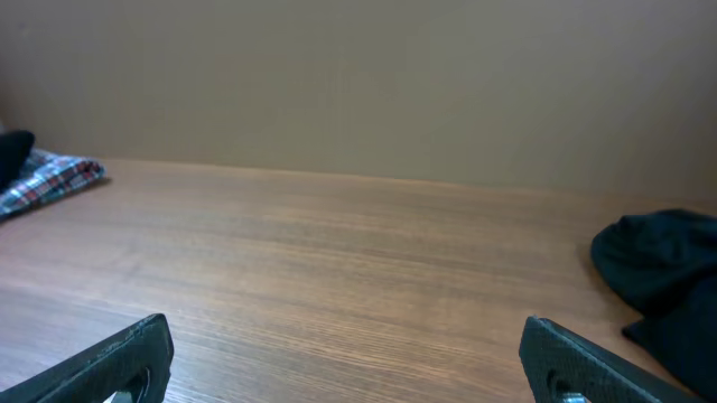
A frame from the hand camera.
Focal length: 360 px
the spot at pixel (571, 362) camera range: 7.5 centimeters
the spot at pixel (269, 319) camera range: 34.6 centimeters
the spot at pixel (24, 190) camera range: 56.7 centimeters
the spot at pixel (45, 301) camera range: 38.1 centimeters
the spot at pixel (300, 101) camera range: 61.5 centimeters
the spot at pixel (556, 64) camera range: 49.1 centimeters
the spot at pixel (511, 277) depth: 38.6 centimeters
